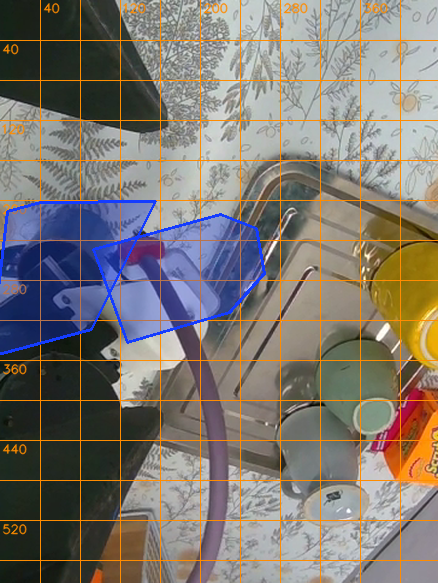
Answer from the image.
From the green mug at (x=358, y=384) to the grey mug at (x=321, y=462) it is 3.6 in.
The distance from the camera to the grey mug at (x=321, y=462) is 19.0 in.
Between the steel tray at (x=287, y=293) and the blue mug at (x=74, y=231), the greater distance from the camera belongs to the steel tray.
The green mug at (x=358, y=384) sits 18.0 in from the camera.
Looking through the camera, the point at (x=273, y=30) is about 13.5 in away.
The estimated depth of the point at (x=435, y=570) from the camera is 24.0 in.
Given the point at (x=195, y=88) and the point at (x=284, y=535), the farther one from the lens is the point at (x=284, y=535).
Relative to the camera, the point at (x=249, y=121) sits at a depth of 14.8 in.
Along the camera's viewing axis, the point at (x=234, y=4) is 13.1 in out.
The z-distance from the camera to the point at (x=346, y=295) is 18.3 in.
